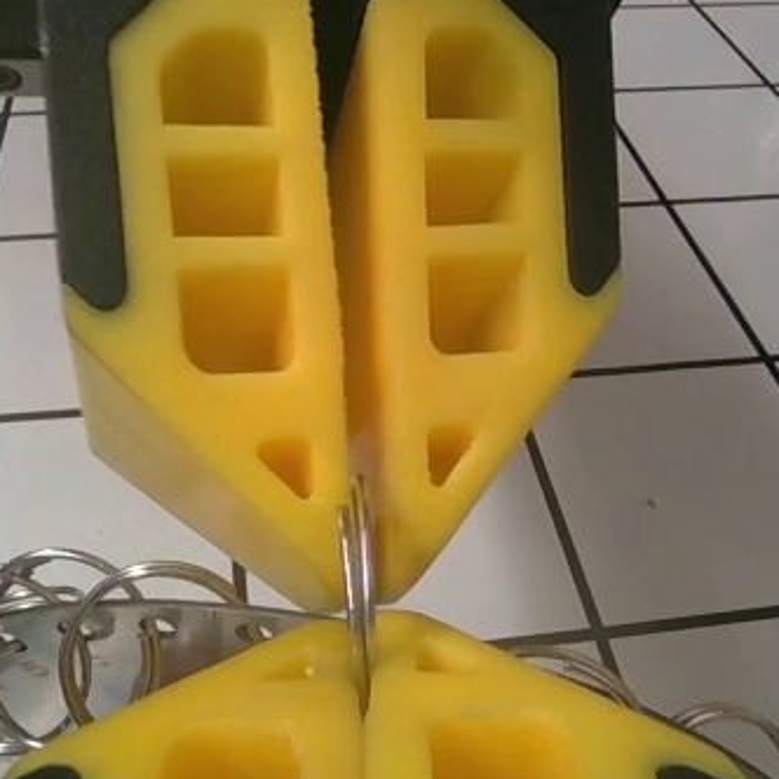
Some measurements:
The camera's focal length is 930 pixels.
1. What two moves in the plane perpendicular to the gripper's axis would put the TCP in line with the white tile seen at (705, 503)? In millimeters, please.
right by 112 and down by 109
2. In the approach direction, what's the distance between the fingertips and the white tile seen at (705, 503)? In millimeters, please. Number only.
173
